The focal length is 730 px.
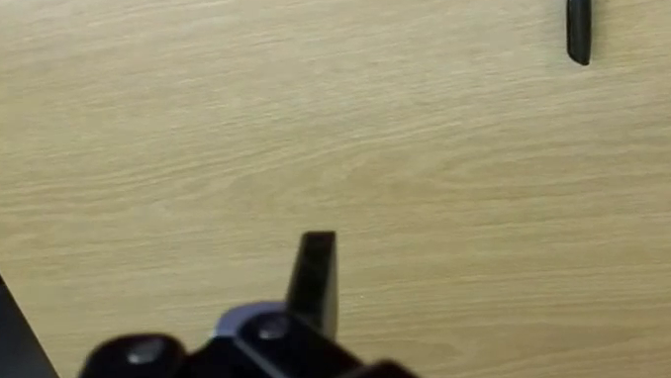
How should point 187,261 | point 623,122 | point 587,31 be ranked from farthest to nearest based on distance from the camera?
1. point 187,261
2. point 623,122
3. point 587,31

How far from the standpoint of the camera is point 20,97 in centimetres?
60.4

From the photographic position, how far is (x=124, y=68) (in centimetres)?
57.5

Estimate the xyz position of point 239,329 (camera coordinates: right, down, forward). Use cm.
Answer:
(-1.5, 2.2, 11.7)

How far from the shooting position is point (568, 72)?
51.5 cm

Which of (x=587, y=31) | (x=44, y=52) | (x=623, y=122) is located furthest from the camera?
(x=44, y=52)

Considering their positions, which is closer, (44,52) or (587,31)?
(587,31)

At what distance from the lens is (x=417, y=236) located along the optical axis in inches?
24.26

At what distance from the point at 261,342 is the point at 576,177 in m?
0.491

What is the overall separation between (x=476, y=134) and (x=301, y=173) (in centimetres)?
14.7

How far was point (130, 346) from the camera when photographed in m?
0.110

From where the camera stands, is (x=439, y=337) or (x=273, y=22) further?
(x=439, y=337)

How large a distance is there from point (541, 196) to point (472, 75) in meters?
0.120

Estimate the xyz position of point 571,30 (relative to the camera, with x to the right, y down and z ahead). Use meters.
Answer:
(0.163, -0.110, 0.486)

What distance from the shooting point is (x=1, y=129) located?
0.624 metres

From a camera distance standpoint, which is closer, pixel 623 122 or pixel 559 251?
pixel 623 122

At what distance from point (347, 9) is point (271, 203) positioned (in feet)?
0.609

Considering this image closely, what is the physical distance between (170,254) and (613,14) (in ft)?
1.397

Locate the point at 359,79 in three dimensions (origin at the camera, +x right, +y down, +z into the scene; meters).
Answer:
(0.019, -0.083, 0.547)

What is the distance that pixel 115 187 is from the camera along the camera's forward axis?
639mm

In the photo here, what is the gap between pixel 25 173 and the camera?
2.115 feet

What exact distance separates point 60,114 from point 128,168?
6.7 cm

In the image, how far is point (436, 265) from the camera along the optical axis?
63.0 centimetres
